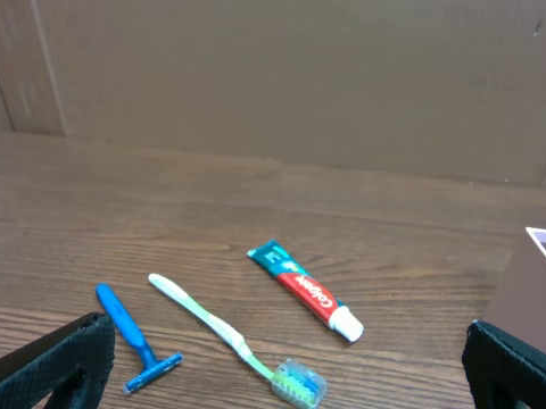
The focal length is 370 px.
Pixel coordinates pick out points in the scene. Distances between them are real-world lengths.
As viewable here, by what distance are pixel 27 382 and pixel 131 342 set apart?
225mm

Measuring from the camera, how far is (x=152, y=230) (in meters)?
0.430

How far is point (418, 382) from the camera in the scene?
0.272m

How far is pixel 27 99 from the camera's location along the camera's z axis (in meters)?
0.636

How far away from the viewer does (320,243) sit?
424 millimetres

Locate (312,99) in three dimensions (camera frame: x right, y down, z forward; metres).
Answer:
(0.061, -0.163, 0.572)

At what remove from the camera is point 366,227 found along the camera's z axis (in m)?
0.460

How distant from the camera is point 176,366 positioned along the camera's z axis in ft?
0.906

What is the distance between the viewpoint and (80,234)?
41.5 cm

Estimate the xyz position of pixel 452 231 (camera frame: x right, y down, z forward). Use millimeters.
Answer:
(230, 34, 463)

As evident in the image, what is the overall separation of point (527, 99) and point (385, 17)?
0.247 m

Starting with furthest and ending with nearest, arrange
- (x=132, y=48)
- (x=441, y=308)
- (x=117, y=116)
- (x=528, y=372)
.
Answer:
(x=117, y=116) > (x=132, y=48) > (x=441, y=308) > (x=528, y=372)

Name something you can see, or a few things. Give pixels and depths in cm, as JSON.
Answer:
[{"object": "toothpaste tube", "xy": [306, 293], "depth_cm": 32.7}, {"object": "green-white toothbrush", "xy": [236, 339], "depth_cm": 28.7}, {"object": "blue razor", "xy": [134, 336], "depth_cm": 27.6}]

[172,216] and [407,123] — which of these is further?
[407,123]

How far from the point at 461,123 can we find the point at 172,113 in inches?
18.15

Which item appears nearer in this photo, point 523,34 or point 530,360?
point 530,360

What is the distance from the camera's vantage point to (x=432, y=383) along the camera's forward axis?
0.271m

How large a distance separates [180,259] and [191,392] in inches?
5.97
